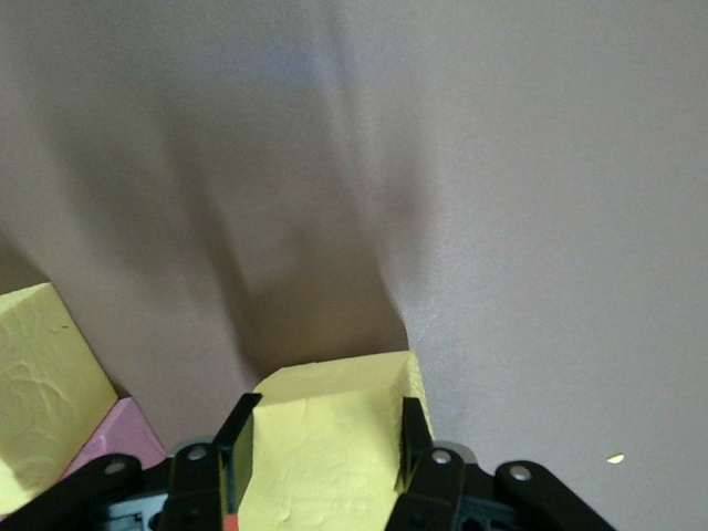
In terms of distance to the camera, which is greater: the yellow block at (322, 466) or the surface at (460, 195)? surface at (460, 195)
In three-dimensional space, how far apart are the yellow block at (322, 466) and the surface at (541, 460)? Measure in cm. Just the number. 14.9
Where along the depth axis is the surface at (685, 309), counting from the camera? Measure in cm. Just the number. 19.5
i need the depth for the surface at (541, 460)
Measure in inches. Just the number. 8.9
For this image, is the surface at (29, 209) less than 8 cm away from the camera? No
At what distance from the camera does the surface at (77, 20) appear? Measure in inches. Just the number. 5.8
